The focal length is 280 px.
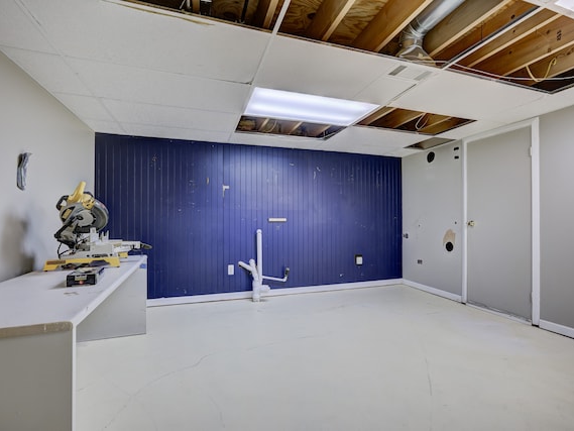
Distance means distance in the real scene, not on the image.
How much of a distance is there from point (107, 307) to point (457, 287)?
428 cm

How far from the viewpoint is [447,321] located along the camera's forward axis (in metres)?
3.17

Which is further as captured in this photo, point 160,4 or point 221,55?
point 221,55

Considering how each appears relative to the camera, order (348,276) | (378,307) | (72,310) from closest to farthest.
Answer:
(72,310) < (378,307) < (348,276)

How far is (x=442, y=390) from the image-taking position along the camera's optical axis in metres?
1.89

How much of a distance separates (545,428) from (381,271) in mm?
3380

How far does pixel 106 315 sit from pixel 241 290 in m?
1.76

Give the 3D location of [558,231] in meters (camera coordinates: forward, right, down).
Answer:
(2.84, 2.75, 0.16)

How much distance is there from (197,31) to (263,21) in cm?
40

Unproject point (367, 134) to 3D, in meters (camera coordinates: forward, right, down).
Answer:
(3.73, 1.07, -1.06)

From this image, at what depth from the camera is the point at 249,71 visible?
6.96 feet

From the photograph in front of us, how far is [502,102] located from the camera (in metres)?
2.68

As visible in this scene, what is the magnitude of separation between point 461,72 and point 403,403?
239 centimetres

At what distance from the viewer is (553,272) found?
2879 millimetres

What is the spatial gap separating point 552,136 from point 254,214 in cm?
356

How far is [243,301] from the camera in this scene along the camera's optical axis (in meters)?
3.99

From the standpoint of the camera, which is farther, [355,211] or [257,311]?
[355,211]

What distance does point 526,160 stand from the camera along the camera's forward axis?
10.3ft

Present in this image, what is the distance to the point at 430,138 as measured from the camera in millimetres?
3973

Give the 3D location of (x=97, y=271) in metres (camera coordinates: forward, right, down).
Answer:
(1.75, -1.16, 0.34)

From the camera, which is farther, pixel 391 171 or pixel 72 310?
pixel 391 171

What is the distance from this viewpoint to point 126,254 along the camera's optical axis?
2.70m

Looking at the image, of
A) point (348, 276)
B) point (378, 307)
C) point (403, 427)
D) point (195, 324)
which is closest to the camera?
point (403, 427)
